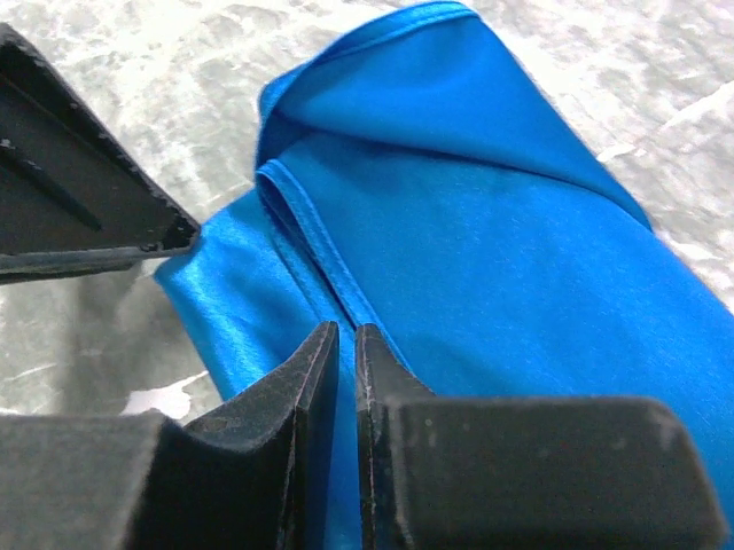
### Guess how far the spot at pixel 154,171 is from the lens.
Somewhere near 22.5 cm.

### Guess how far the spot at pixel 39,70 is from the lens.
Somewhere near 13.0 cm.

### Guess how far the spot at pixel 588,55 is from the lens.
Somewhere near 17.9 cm.

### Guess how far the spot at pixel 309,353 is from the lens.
Somewhere near 11.6 cm.

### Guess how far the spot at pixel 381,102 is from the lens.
Somewhere near 17.4 cm.

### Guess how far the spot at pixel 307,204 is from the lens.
Somewhere near 17.8 cm.

